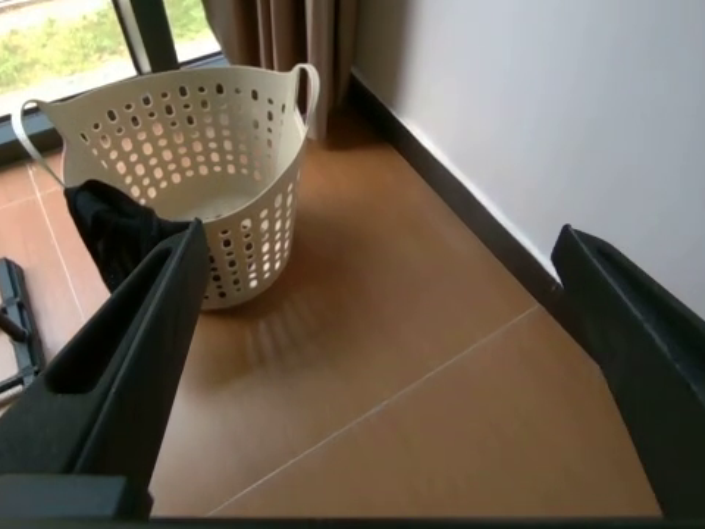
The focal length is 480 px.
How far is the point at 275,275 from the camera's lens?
3.085ft

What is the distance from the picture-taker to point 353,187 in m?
1.108

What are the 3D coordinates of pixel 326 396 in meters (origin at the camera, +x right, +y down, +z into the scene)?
(-0.045, 0.233, 0.842)

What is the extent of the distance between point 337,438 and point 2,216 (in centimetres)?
87.8

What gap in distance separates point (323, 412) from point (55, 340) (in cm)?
52.7

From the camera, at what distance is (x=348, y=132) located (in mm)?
1199

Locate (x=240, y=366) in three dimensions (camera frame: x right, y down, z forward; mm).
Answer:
(-204, 185, 860)

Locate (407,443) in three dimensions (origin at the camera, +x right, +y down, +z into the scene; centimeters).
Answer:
(9.4, 30.4, 80.8)

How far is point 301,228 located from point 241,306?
8.68 inches

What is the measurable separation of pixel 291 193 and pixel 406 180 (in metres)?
0.414

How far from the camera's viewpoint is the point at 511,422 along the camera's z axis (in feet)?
2.761

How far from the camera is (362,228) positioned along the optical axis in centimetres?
104.3

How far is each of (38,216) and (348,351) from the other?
763mm

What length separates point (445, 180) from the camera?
1127mm

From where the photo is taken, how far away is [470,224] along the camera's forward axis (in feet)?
3.589

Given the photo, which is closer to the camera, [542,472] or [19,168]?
[542,472]

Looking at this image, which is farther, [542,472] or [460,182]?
[460,182]

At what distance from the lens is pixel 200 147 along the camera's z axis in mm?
1002

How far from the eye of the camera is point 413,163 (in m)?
1.190

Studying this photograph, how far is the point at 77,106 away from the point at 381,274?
63.3cm
